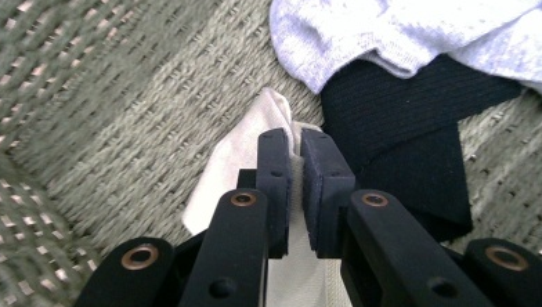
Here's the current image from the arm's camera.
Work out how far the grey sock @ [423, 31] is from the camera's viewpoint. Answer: The grey sock @ [423, 31] sits about 145 mm away.
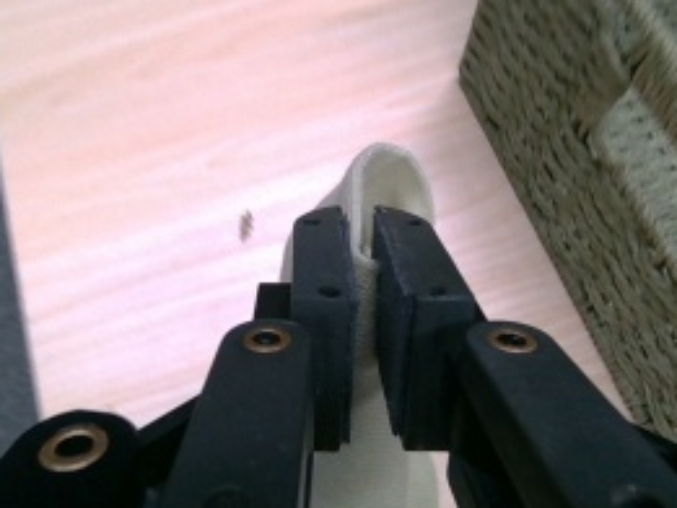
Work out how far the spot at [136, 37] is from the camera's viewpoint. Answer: The spot at [136, 37] sits about 317 mm away.
